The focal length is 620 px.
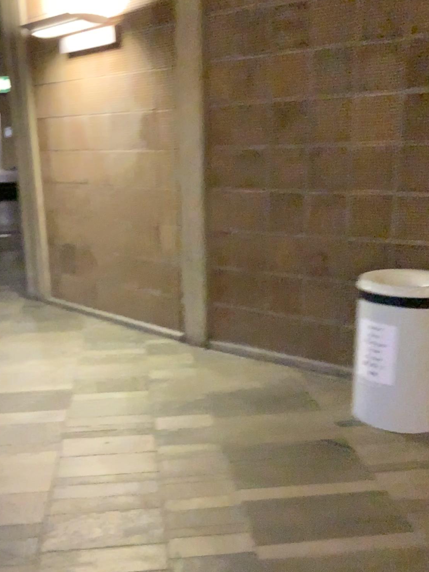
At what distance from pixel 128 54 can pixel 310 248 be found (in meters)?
1.84

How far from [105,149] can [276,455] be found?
264cm

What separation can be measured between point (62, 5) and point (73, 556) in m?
3.93

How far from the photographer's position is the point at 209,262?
4.04 meters

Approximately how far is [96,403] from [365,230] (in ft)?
5.80

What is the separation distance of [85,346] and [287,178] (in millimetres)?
1858

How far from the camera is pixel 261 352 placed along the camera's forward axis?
3.97m

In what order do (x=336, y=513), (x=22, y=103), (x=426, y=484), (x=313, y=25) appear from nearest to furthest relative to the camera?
(x=336, y=513) < (x=426, y=484) < (x=313, y=25) < (x=22, y=103)

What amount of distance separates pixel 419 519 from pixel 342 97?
85.0 inches

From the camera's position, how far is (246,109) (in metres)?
3.70

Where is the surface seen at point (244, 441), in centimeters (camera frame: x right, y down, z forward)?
(14, 75, 297)

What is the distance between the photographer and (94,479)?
103 inches

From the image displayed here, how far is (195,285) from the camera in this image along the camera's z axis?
4.12 m

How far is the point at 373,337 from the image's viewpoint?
9.67ft

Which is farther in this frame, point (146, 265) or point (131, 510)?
point (146, 265)

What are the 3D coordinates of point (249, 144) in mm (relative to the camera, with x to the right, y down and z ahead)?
(211, -848, 3730)

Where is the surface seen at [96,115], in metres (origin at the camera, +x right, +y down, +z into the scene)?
(-0.85, -1.23, 4.47)

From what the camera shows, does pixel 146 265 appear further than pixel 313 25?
Yes

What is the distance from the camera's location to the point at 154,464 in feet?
8.99

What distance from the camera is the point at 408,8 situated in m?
3.12

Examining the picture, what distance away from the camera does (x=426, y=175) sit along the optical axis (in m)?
3.22

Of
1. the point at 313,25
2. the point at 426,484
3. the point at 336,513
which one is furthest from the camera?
the point at 313,25
